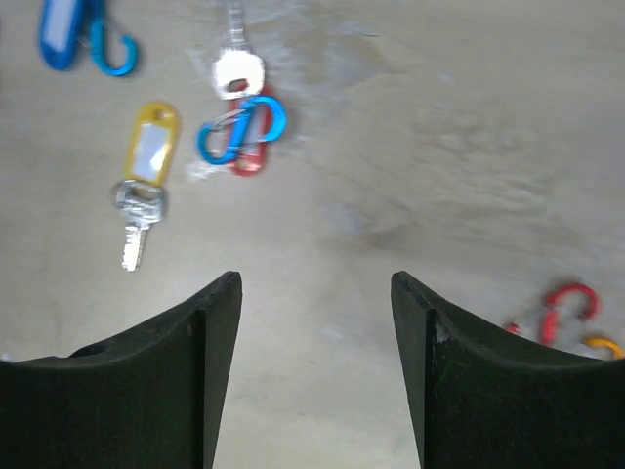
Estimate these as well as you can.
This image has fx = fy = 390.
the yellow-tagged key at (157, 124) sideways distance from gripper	3.3 inches left.
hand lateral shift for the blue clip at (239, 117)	1.5 inches left.
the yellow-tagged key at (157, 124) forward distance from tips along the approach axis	3.7 inches.
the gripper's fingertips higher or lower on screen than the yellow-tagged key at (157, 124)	Lower.
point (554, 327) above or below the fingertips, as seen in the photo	Below.
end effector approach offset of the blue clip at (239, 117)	3.4 inches.
